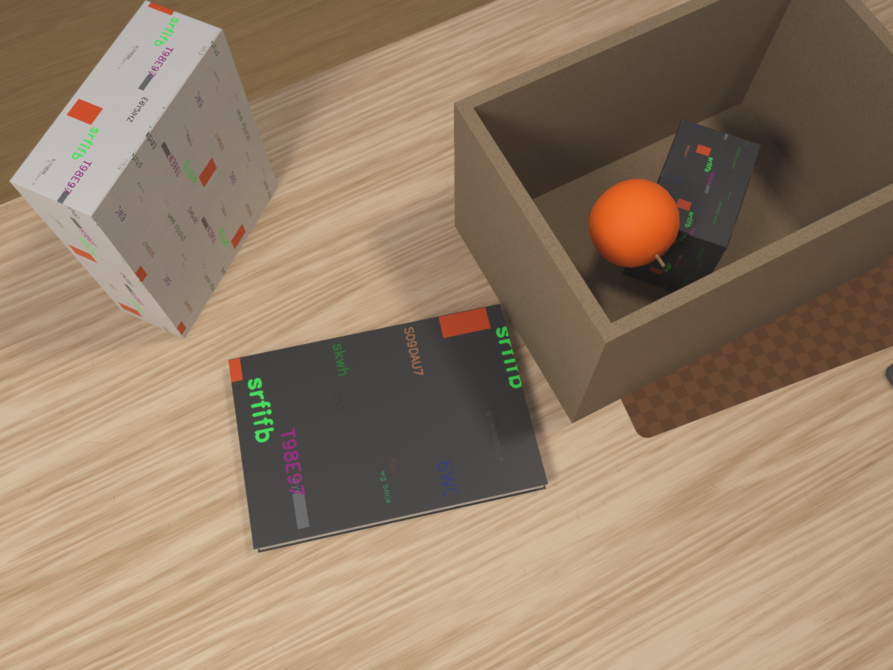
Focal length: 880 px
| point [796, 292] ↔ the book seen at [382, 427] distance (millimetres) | 333 |
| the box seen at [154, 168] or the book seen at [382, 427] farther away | book |
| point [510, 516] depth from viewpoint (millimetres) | 665 |
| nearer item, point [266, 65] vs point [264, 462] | point [264, 462] |
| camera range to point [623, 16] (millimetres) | 846 |
